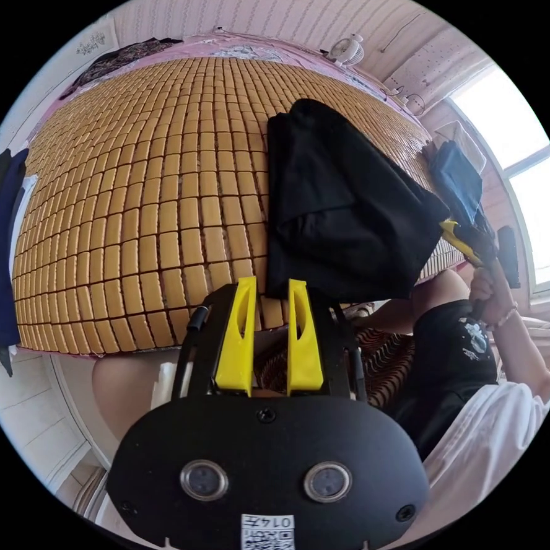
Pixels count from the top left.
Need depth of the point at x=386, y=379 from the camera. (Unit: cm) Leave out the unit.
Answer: 25.2
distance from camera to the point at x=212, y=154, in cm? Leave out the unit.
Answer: 19.7
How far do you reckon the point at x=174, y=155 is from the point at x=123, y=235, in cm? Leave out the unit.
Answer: 12.8
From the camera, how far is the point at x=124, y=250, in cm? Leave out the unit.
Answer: 15.0
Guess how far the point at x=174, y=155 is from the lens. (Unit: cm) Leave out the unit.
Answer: 18.2
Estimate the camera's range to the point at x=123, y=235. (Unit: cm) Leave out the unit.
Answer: 15.3
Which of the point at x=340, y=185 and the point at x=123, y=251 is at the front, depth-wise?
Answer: point at x=123, y=251
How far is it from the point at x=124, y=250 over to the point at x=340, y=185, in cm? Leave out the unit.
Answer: 30.0
